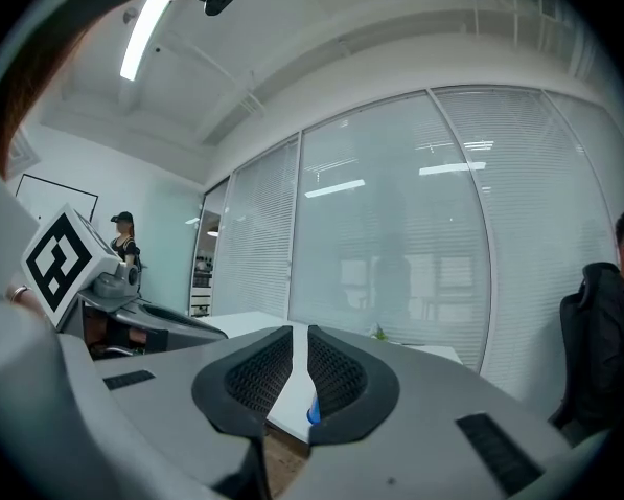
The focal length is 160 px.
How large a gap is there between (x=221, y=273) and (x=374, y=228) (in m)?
1.469

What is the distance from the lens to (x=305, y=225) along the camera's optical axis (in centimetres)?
102.4

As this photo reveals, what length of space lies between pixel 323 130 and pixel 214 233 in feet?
7.047

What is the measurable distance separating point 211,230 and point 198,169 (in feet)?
3.556

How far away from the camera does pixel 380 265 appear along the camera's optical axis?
0.749 m

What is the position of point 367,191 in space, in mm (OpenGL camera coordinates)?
(314, 325, -840)

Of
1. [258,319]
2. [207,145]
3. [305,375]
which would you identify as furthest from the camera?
[207,145]

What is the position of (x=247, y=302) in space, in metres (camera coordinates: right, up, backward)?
(-0.520, -0.431, -1.186)

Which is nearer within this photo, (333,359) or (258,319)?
(333,359)

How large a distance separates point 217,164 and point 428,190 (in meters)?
2.657

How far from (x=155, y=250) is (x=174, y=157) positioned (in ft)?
4.864

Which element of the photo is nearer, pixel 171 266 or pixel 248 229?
pixel 248 229

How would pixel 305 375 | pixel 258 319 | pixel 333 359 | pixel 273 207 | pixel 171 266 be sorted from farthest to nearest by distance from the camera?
1. pixel 171 266
2. pixel 273 207
3. pixel 258 319
4. pixel 305 375
5. pixel 333 359

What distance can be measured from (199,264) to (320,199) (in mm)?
2152

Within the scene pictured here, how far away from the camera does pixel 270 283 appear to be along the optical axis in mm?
1092

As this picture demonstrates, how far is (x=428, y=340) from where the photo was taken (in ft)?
1.884

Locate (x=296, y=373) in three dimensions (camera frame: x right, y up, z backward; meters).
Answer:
(-0.042, -0.370, -0.402)

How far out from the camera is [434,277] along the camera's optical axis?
613 millimetres

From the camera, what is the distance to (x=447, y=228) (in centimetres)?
60.7

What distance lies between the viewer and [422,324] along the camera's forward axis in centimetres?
60.2

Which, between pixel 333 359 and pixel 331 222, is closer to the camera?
pixel 333 359

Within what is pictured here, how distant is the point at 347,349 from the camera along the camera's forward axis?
0.076 m

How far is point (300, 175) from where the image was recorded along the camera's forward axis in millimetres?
1125
